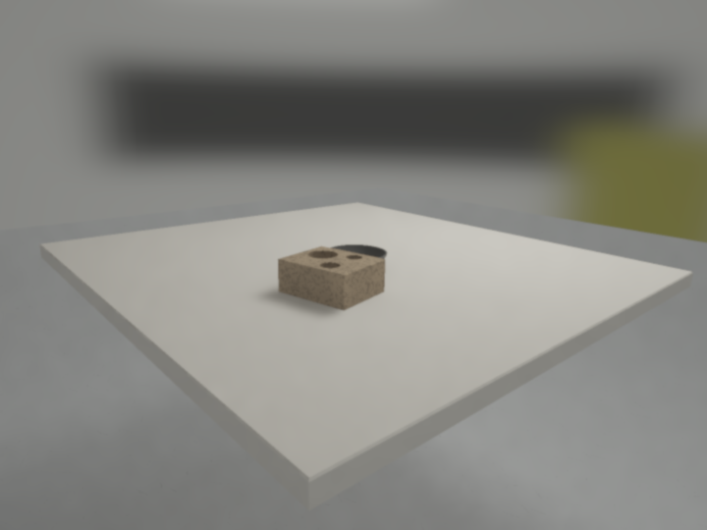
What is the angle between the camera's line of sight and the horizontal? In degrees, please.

16

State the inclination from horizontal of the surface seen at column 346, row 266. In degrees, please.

0

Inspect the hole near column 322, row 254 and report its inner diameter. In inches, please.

1.9

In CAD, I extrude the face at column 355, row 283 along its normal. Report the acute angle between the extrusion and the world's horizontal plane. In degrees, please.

0

